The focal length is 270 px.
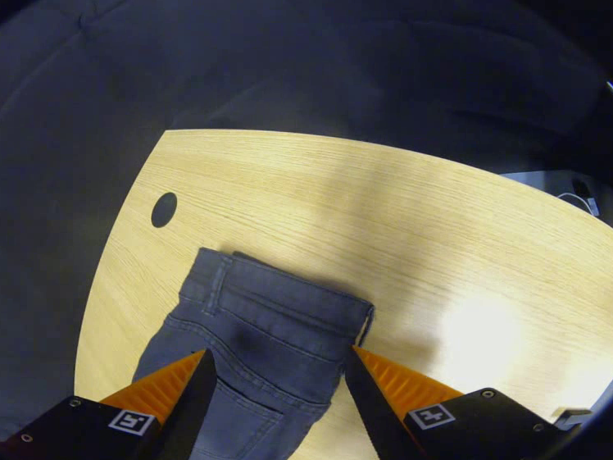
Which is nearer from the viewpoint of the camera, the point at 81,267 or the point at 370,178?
the point at 370,178

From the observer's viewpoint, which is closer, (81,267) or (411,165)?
(411,165)

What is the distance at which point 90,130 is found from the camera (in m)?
0.25

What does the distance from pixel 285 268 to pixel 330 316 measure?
6.6 centimetres

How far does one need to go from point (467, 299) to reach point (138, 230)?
0.40 metres

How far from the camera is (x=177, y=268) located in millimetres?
269

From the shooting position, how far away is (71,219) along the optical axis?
281mm

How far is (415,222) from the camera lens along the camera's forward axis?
0.633 feet

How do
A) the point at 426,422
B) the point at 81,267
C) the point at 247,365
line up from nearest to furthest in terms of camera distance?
the point at 426,422, the point at 247,365, the point at 81,267

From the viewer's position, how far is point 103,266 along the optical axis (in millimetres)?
339

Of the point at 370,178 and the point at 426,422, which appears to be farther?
the point at 370,178

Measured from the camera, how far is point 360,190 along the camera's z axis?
0.724ft

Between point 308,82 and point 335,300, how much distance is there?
13.03 inches

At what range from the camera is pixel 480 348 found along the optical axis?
0.14 m

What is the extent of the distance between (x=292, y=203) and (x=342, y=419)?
0.709 ft

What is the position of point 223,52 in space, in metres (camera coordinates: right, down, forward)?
(-0.119, -0.330, 0.320)

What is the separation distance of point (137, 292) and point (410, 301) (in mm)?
318

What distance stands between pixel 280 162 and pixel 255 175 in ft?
0.10

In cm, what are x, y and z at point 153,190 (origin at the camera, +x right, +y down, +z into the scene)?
(-22.2, -7.0, 33.8)

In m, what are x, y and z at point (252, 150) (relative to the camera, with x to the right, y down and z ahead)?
(-0.060, -0.105, 0.289)

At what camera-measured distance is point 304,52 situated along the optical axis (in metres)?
0.29

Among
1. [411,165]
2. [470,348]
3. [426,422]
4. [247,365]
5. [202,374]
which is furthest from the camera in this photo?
[411,165]

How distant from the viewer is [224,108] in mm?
400
